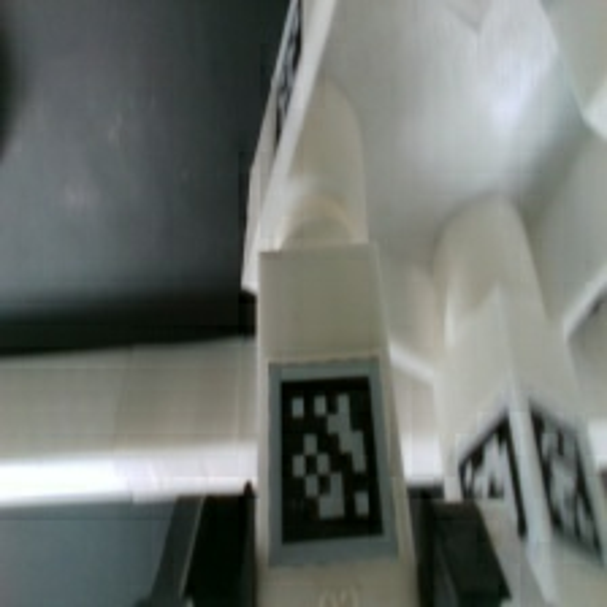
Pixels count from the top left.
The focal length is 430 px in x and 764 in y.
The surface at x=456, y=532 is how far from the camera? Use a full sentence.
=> By my estimate, the surface at x=456, y=532 is 7.2 cm from the camera.
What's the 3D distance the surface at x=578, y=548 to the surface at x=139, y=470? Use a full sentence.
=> The surface at x=578, y=548 and the surface at x=139, y=470 are 15.8 cm apart.
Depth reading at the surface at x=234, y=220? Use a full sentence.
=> From the viewpoint of this photo, the surface at x=234, y=220 is 16.2 cm away.
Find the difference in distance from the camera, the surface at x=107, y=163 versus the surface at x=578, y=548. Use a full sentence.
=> The surface at x=107, y=163 is farther from the camera than the surface at x=578, y=548 by 4.1 cm.
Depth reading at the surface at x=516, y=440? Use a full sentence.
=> Measured from the camera, the surface at x=516, y=440 is 11.9 cm away.
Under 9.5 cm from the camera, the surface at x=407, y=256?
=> no
